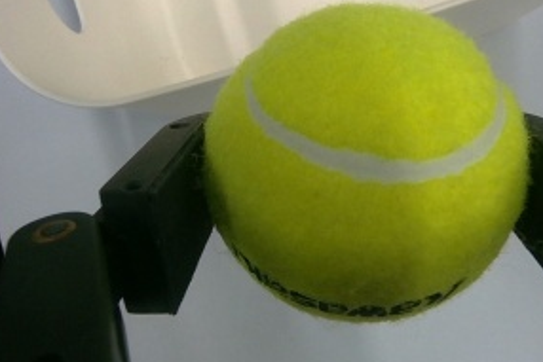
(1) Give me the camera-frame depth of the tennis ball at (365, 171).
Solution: The tennis ball at (365, 171) lies at roughly 6.7 centimeters from the camera.
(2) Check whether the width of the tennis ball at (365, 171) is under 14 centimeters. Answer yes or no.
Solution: Yes.
